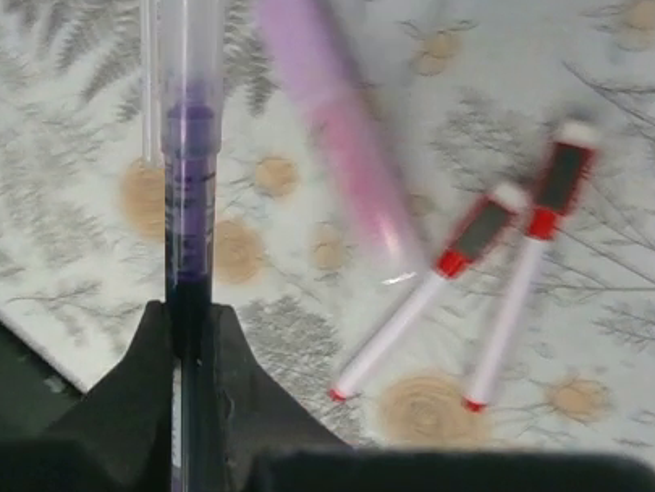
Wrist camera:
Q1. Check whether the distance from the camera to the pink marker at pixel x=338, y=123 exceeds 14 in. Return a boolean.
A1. False

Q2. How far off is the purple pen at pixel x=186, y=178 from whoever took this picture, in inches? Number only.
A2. 5.0

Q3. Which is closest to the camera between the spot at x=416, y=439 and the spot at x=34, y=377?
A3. spot at x=416, y=439

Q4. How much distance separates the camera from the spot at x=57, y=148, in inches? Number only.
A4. 12.3

